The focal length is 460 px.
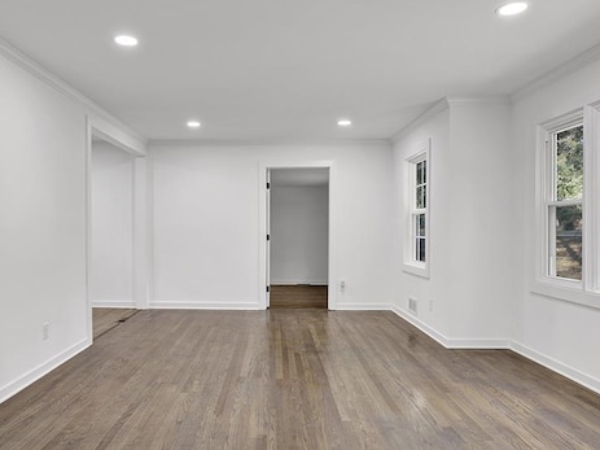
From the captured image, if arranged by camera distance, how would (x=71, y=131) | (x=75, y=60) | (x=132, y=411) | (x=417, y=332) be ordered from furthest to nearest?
(x=417, y=332) > (x=71, y=131) > (x=75, y=60) > (x=132, y=411)

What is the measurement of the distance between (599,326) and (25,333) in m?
4.24

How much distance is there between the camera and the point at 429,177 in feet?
17.4

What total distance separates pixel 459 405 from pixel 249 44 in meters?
2.87

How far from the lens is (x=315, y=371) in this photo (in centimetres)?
379

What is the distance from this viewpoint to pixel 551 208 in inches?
168

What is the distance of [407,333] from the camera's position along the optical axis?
5280 mm

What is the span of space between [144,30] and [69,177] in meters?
1.75

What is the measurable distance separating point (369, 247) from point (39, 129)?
4653mm

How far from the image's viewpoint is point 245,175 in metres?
6.69

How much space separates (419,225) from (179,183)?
3.42 m

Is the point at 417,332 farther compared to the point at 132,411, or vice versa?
the point at 417,332

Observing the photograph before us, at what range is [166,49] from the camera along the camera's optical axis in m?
3.28

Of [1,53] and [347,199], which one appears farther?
[347,199]

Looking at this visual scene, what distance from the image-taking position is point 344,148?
6.79m

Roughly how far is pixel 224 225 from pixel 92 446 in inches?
176

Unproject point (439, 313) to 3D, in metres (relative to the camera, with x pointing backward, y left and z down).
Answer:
(-4.93, -1.46, 0.93)

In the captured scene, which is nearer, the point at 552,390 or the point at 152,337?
the point at 552,390

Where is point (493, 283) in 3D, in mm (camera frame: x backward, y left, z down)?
(-4707, -1906, 586)

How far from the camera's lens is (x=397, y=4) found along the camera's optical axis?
275 cm

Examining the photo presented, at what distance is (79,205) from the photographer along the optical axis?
4.22 metres

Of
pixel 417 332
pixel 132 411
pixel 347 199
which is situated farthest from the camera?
pixel 347 199

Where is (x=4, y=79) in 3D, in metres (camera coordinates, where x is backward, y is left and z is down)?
(-3.10, 2.09, -1.03)
